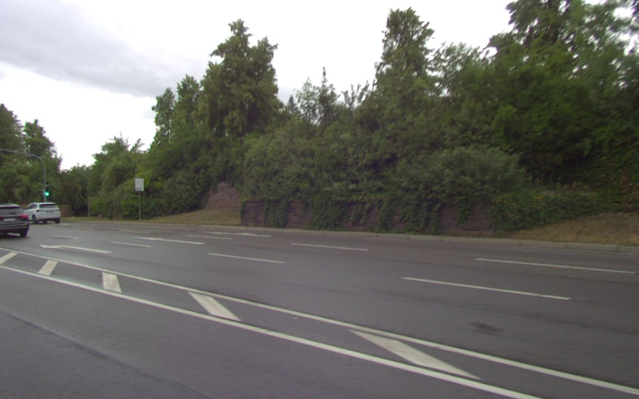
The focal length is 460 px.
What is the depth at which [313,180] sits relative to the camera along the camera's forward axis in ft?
65.1

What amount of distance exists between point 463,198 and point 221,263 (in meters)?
8.38

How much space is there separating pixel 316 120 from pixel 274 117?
8619 mm

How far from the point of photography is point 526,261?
11.5 metres

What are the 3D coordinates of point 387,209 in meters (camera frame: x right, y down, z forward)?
(2.47, 0.36, 17.23)

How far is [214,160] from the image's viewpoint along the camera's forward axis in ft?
107

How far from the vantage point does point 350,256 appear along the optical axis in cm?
1264

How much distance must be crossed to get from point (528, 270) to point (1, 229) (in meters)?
19.7

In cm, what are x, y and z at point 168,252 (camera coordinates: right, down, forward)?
(-471, 159, 1404)

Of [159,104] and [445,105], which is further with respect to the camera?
[159,104]

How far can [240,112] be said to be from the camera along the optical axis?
97.5 feet

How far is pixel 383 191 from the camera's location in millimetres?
18210

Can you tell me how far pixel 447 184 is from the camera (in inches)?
617

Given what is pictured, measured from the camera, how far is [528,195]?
1503 centimetres

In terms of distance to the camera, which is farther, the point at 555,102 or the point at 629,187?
the point at 555,102

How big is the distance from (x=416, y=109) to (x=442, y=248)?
7.30m

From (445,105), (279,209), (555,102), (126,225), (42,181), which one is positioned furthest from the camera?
(42,181)

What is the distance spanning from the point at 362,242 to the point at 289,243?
8.36 feet

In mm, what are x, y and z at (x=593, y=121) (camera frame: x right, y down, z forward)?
(8970, -2502, 15837)

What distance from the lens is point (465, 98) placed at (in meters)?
17.5

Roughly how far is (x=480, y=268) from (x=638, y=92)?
9.90 m

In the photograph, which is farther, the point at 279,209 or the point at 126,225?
the point at 126,225

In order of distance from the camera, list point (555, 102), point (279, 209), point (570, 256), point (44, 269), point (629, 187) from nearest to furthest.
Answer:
point (44, 269), point (570, 256), point (629, 187), point (555, 102), point (279, 209)
